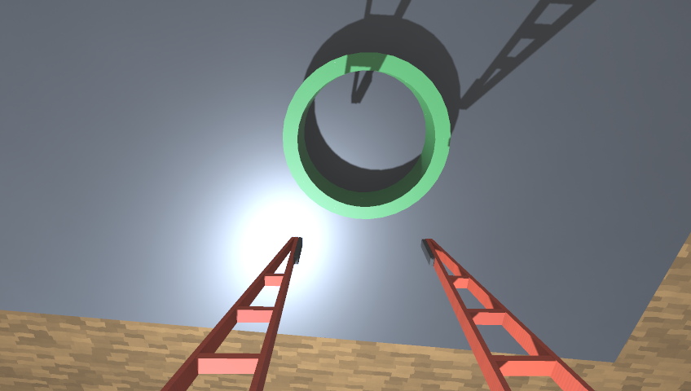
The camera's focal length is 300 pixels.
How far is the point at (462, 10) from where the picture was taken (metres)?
about 0.162 m

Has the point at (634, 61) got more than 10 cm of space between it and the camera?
yes

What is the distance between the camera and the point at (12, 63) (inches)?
about 7.1 in

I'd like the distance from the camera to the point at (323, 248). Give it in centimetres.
about 22.1 cm

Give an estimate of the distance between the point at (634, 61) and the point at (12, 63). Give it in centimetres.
about 36.0 cm

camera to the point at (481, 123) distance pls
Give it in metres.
about 0.184 m

